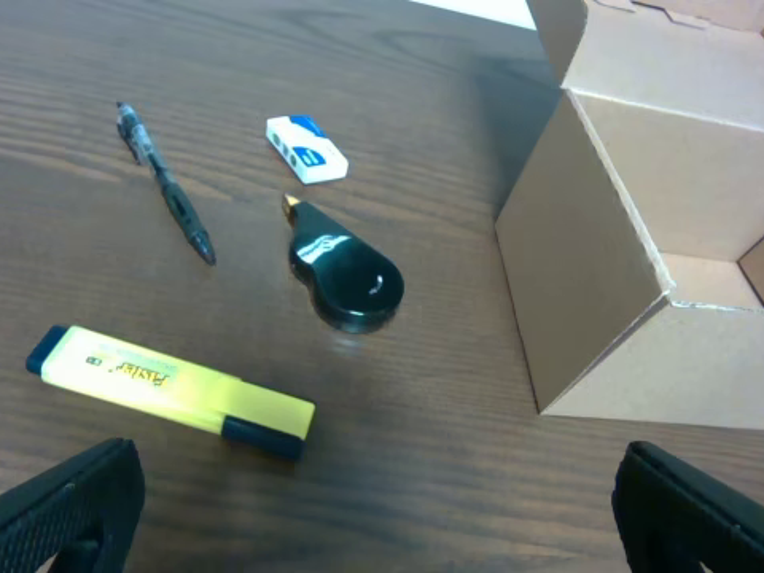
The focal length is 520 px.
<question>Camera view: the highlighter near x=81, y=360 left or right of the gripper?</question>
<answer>Left</answer>
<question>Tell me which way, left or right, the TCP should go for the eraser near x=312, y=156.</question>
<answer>Left</answer>
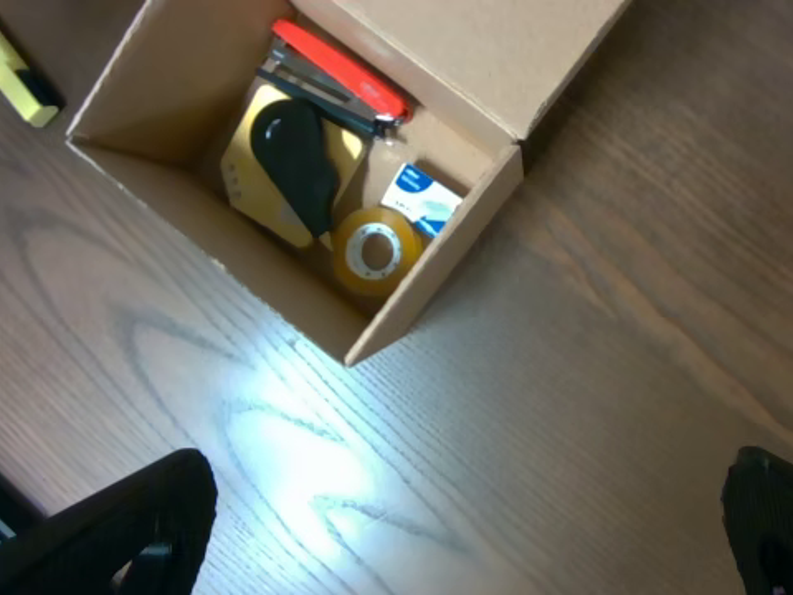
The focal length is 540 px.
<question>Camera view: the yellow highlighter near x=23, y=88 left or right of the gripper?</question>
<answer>Left</answer>
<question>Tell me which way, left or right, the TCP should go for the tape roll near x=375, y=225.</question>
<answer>Left</answer>
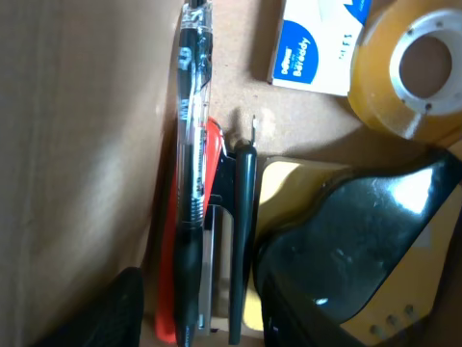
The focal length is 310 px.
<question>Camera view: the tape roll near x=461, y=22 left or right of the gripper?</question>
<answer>Right</answer>
